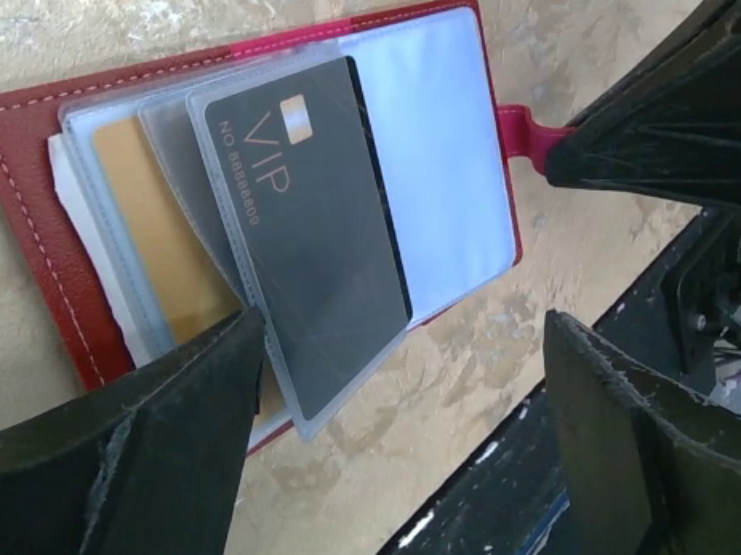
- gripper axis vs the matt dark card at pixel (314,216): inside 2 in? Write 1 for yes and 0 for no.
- 1
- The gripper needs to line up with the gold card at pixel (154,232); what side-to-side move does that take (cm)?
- 5.5 cm left
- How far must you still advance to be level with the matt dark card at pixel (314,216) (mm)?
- 27 mm
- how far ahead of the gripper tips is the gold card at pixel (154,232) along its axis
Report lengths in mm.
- 10 mm
